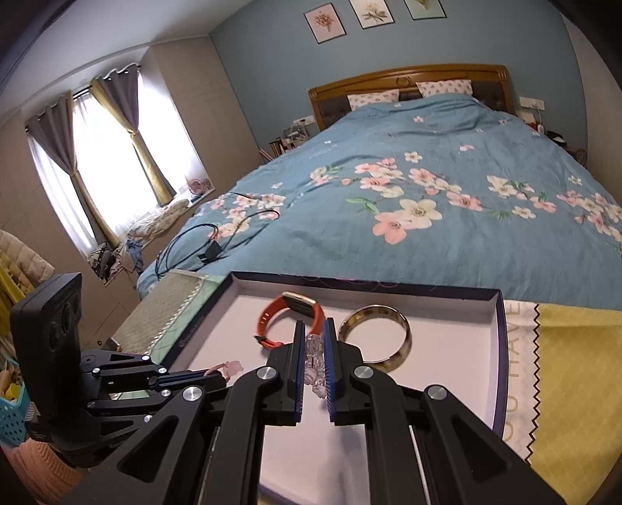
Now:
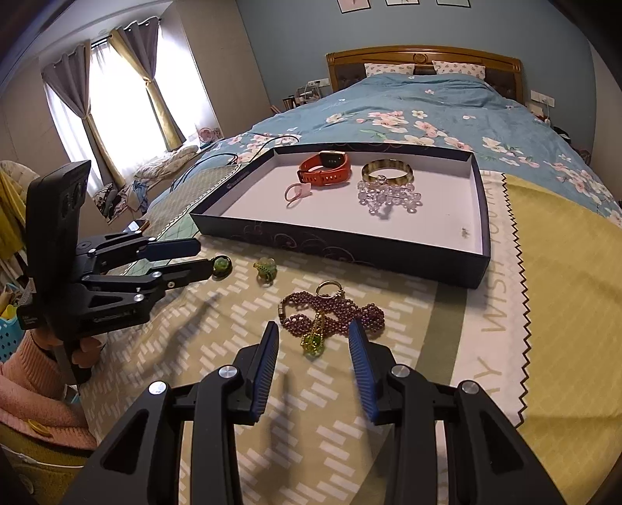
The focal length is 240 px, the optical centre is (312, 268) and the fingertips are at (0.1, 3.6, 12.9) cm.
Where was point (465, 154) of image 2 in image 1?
[488, 291]
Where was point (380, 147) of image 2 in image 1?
[364, 285]
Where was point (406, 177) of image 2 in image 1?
[400, 353]
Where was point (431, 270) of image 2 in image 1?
out of view
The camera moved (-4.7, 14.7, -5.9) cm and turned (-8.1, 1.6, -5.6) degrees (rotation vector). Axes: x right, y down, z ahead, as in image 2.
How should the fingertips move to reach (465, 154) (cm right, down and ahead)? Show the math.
Same point in image 1: (488, 291)
Lens distortion: too large to triangulate
Depth: about 21.9 cm
Right of the camera: about 18.4 cm
Down from the camera: about -13.7 cm
Offset = (right, down, depth) - fingertips = (18.4, -13.7, 21.9) - (0.1, 3.6, 12.9) = (18.3, -17.3, 9.0) cm
Between the fingers? no
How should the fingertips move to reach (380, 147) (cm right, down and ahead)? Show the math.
Same point in image 1: (364, 285)
Lens distortion: too large to triangulate
Depth: about 27.3 cm
Right of the camera: about 8.8 cm
Down from the camera: about -15.7 cm
Offset = (right, down, depth) - fingertips = (8.8, -15.7, 27.3) - (0.1, 3.6, 12.9) = (8.7, -19.3, 14.4) cm
Between the fingers? no
